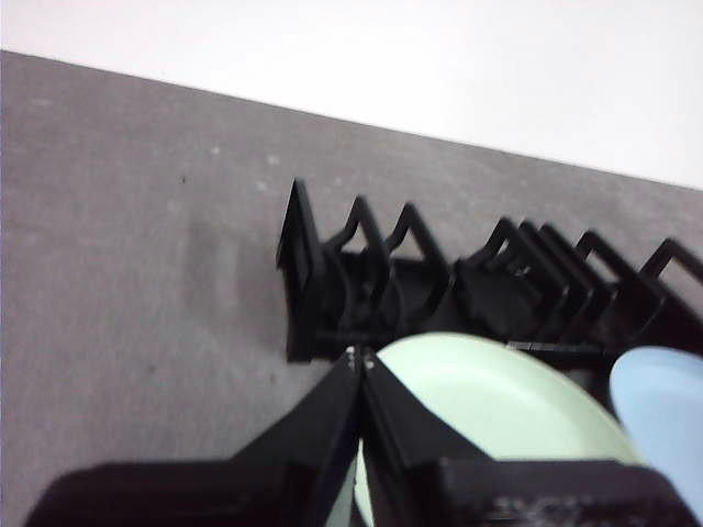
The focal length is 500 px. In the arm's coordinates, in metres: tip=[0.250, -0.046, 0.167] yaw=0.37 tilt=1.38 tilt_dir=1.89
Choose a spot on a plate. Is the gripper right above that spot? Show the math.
Plate: pixel (501, 397)
Going straight down, the gripper lands: below the picture
Error right in the picture ≈ 0.148 m
Error up in the picture ≈ 0.160 m
Picture right, in the arm's axes = (cos(yaw), sin(yaw)) = (cos(0.37), sin(0.37)) = (0.932, 0.362)
Picture up, in the arm's axes = (-sin(yaw), cos(yaw)) = (-0.362, 0.932)
Move = error right * picture right + error up * picture up = 0.148 * (0.932, 0.362) + 0.160 * (-0.362, 0.932) = (0.080, 0.203) m
Target = tip + move = (0.250, -0.046) + (0.080, 0.203) = (0.330, 0.157) m
Distance to move = sqrt(0.080^2 + 0.203^2) = 0.218 m
Lined up (within 0.02 m)? 0.218 >= 0.02, so no
